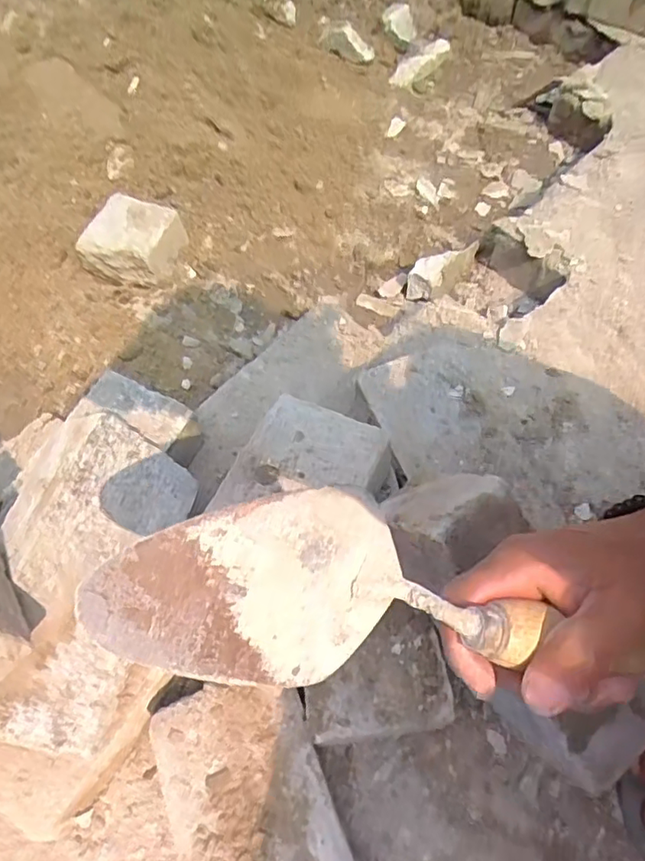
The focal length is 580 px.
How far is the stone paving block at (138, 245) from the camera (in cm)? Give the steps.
Edge pixels: (85, 228), (173, 272)
Real size ~ 13.3 cm
Size in the image = sqrt((173 - 85)**2 + (272 - 228)**2) = 98 px
Distance from the camera = focal length * real size / size in the image = 580 * 13.3 / 98 = 78.7 cm
